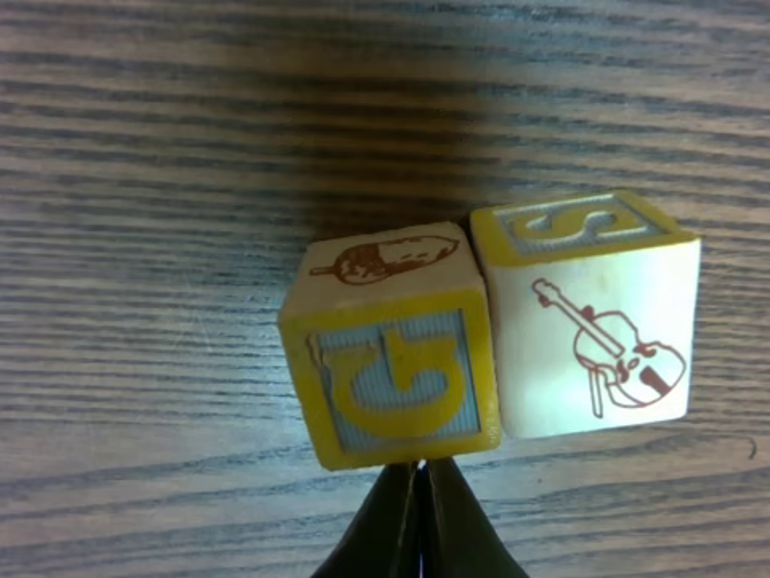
Tell me the width of the yellow-faced block at <382, 320> in the real world. (in mm)
Answer:
Looks like 29 mm.
how far away is the yellow-faced block at <382, 320> from the camera in this shot
(in mm)
Answer:
73 mm, roughly.
